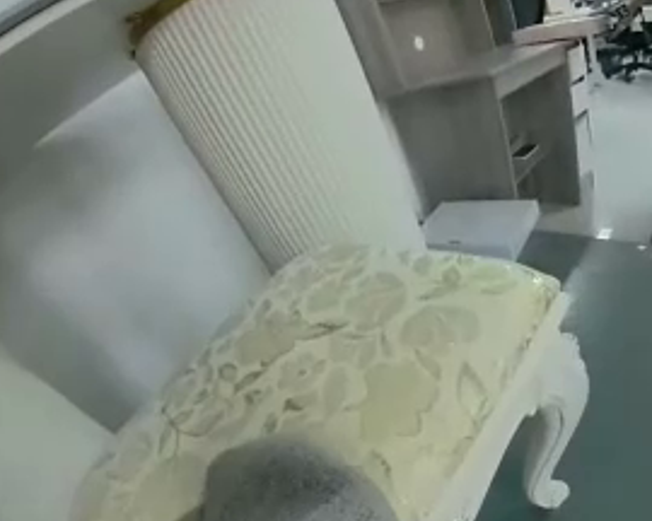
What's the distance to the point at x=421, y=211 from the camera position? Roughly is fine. approx. 135cm
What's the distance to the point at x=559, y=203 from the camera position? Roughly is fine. approx. 156cm
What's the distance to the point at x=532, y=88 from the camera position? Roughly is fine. approx. 136cm
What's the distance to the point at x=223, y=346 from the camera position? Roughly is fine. approx. 28cm
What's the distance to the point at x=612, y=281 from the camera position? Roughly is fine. approx. 67cm
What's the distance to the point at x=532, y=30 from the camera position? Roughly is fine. approx. 115cm
